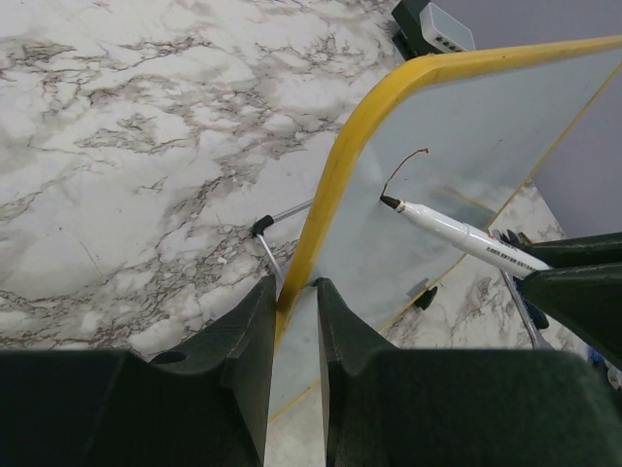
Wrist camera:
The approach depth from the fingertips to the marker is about 1.0 cm.
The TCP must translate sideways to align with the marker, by 6.3 cm to the right.
